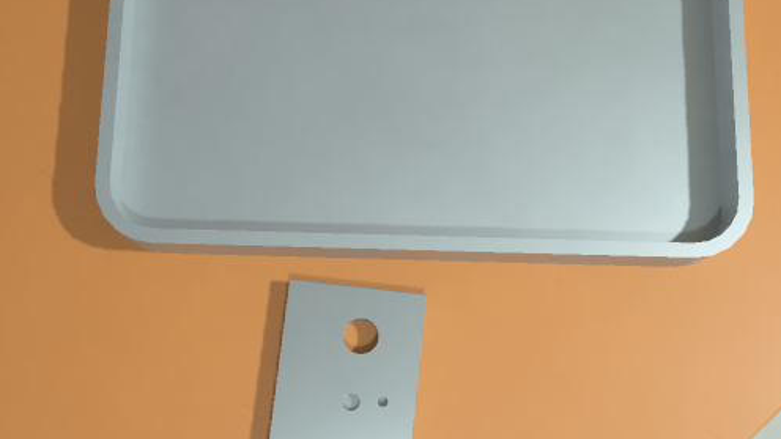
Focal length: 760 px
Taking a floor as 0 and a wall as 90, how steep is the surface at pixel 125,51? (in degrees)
84

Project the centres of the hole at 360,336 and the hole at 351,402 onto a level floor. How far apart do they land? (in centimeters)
3.4

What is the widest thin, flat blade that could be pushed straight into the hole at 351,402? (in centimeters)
0.9

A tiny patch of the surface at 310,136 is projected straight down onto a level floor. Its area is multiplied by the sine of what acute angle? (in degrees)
90

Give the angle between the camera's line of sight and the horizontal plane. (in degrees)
75

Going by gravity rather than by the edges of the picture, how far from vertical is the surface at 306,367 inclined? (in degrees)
90

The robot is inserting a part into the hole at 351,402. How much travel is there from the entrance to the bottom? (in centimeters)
0.4

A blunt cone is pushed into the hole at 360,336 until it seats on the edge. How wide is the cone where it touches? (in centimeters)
1.9

